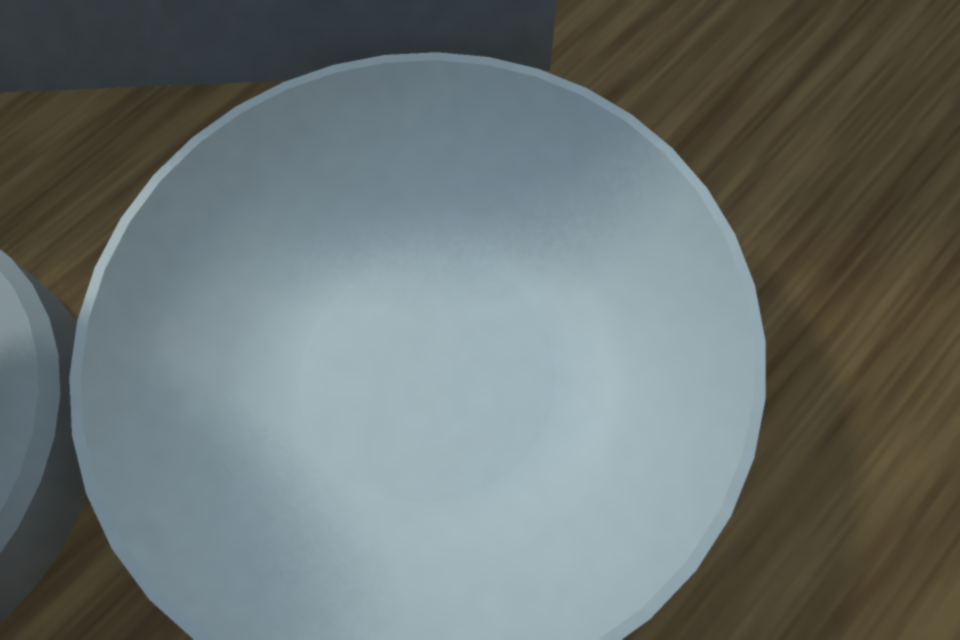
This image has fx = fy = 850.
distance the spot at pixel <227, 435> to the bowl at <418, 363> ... 61 mm
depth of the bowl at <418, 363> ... 264 mm
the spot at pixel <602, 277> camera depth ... 267 mm
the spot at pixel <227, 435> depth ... 250 mm
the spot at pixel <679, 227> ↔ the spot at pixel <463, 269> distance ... 70 mm
